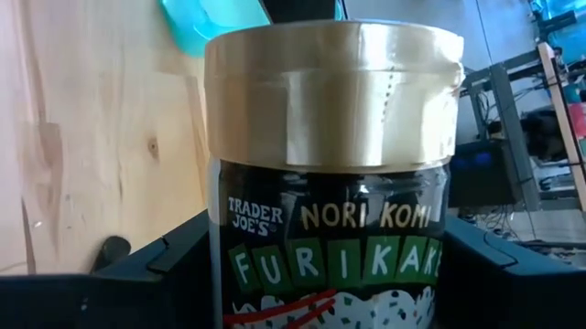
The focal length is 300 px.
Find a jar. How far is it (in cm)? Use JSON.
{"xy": [332, 91], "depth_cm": 4.9}
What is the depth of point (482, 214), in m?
2.568
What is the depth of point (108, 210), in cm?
21.9
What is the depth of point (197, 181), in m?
0.267
